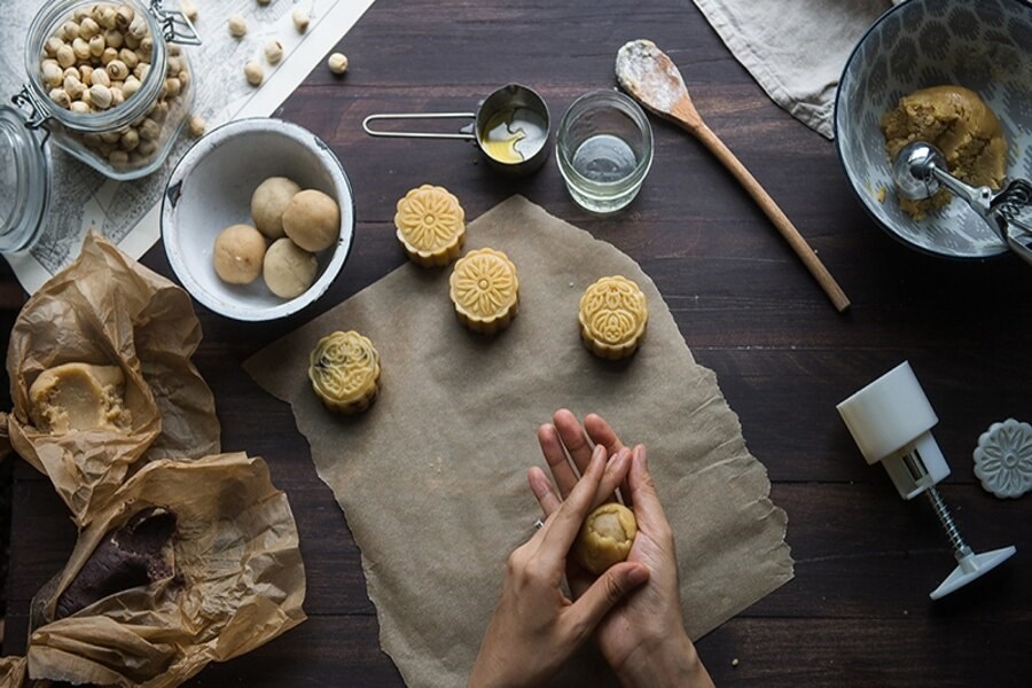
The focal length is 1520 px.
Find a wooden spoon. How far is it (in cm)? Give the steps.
Pixel: (678, 109)
Endpoints: (625, 45), (847, 306)
Apparent span = sqrt((847 - 625)^2 + (306 - 45)^2) = 343 px
Physical span ≈ 24.0 cm
Depth = focal length * physical span / apparent span = 1520 * 24.0 / 343 = 106.4 cm
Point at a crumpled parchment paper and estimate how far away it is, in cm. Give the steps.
Pixel: (122, 338)
Endpoints: (87, 522), (106, 240)
Apparent span = sqrt((106 - 87)^2 + (522 - 240)^2) = 283 px
Physical span ≈ 19.1 cm
Depth = focal length * physical span / apparent span = 1520 * 19.1 / 283 = 102.6 cm
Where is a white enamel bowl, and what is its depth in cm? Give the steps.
Pixel: (228, 203)
Endpoints: (201, 302), (290, 123)
Apparent span = sqrt((290 - 201)^2 + (302 - 123)^2) = 200 px
Physical span ≈ 13.7 cm
Depth = focal length * physical span / apparent span = 1520 * 13.7 / 200 = 104.1 cm
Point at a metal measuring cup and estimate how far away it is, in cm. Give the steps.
Pixel: (491, 127)
Endpoints: (362, 120), (548, 130)
Apparent span = sqrt((548 - 362)^2 + (130 - 120)^2) = 186 px
Physical span ≈ 13.0 cm
Depth = focal length * physical span / apparent span = 1520 * 13.0 / 186 = 106.2 cm
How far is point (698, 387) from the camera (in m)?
1.050
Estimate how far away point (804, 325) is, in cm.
105.8
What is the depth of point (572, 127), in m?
1.066
